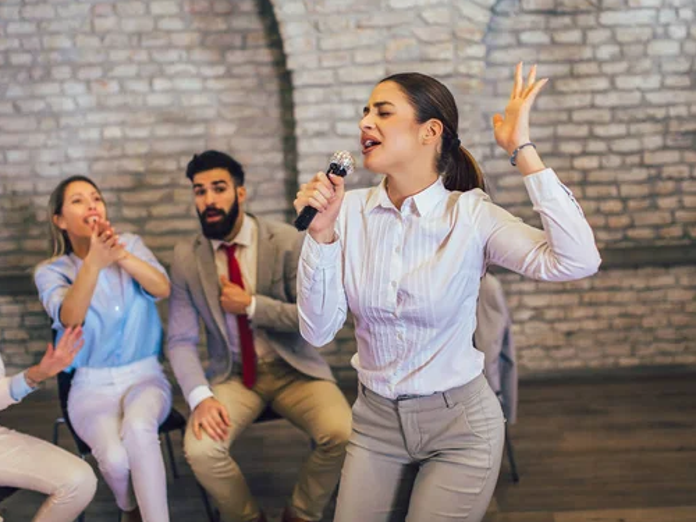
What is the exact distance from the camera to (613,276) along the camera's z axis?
4.50 meters

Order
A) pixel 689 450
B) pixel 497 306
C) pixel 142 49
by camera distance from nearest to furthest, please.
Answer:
pixel 497 306 < pixel 689 450 < pixel 142 49

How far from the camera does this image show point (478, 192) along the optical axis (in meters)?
1.97

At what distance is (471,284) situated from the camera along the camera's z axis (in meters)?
1.90

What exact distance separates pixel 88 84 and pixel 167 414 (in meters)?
2.24

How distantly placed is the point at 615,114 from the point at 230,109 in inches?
89.2

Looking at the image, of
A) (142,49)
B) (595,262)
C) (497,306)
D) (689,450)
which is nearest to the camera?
(595,262)

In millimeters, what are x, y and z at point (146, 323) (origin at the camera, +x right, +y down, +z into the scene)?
(-847, 264, 3104)

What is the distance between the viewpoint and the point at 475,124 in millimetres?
4131

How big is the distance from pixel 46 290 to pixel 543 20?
305 centimetres

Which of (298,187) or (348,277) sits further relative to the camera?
(298,187)

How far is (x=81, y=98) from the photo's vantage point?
4.29 m

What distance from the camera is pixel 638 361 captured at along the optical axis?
458cm

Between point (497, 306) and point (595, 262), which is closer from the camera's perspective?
point (595, 262)

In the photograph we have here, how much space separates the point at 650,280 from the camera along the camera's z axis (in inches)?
177

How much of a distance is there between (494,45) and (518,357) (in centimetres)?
189

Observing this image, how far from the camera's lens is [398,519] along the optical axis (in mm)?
1955

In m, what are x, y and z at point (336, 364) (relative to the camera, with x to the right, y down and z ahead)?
(-0.07, 0.63, 4.53)

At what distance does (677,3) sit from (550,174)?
3172mm

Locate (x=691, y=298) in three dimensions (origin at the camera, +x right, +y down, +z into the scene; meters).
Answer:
(2.10, 0.23, 4.51)

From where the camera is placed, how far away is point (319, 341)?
1987mm

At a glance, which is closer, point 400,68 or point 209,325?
point 209,325

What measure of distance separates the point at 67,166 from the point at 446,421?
3.29 m
